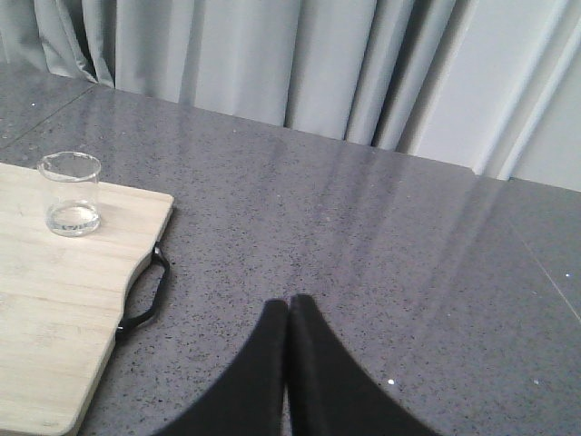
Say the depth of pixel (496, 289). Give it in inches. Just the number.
19.8
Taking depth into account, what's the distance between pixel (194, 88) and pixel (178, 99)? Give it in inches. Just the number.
1.3
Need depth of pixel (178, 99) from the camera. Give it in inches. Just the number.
30.6
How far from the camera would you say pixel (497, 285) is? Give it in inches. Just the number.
20.0
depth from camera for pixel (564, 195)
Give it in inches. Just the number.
31.2
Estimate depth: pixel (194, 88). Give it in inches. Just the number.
30.7
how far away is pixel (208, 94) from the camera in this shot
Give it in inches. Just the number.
30.7
